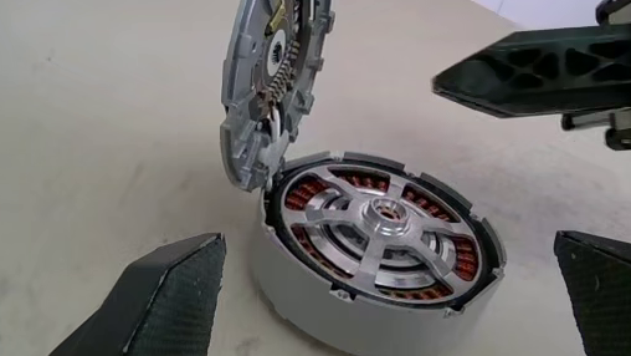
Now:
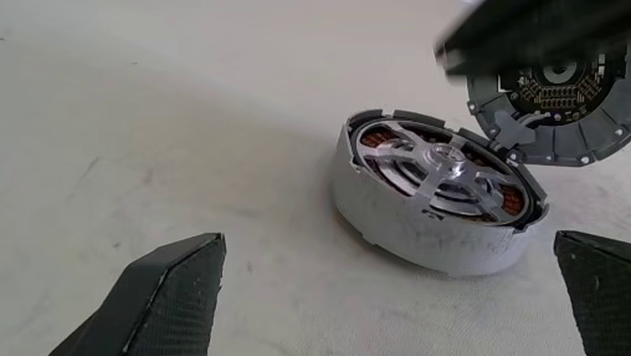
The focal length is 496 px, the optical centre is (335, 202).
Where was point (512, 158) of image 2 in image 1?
moved
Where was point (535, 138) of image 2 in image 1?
moved
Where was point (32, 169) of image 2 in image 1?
[83, 174]
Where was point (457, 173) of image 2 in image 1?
moved
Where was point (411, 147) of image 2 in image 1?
moved
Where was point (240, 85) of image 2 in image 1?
hidden
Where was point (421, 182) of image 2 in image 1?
moved
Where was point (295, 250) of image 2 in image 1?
hidden
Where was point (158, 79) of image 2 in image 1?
[184, 88]
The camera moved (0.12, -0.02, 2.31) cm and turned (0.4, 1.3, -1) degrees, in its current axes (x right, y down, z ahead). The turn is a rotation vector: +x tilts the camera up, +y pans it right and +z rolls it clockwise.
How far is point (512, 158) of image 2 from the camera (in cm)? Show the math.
Match in image 1: it moved, so can't triangulate
Depth: about 21.8 cm
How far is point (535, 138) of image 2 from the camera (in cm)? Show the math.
Match in image 1: it moved, so can't triangulate
Depth: about 21.2 cm
